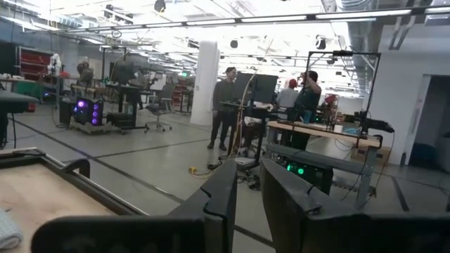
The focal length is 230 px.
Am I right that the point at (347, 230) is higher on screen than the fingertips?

no

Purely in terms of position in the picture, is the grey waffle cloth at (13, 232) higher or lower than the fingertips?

lower

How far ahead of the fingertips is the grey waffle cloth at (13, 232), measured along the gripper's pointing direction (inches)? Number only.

6.5

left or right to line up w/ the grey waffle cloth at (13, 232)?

left

